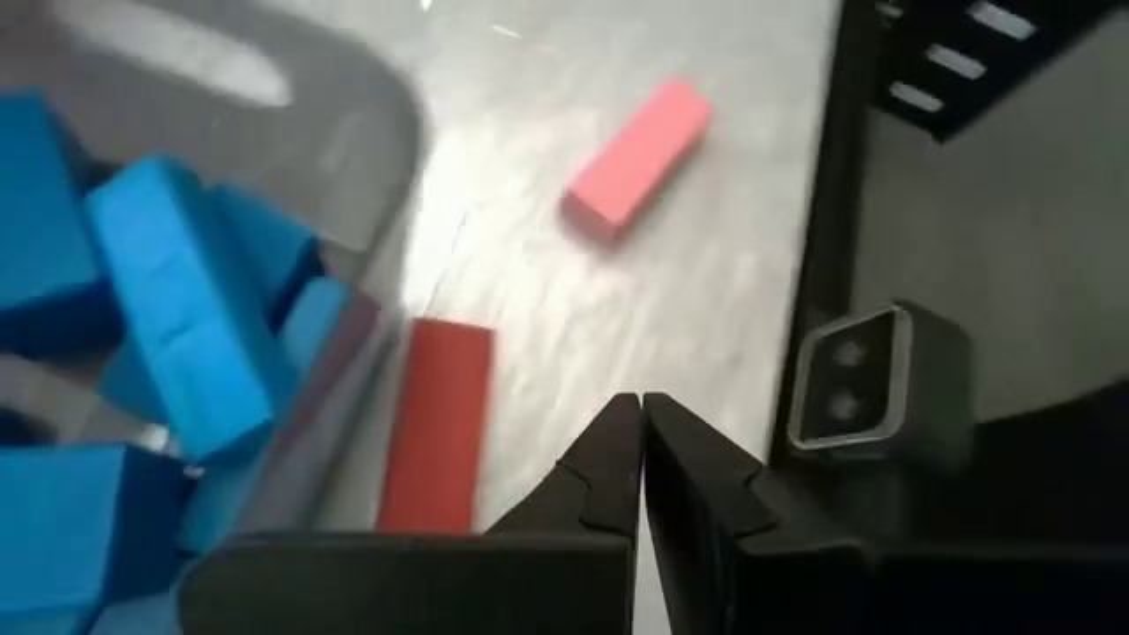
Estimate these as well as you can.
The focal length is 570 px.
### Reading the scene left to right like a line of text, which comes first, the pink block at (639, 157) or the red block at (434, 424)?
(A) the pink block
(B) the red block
(B)

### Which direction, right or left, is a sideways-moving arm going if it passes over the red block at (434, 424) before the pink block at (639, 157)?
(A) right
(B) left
(A)

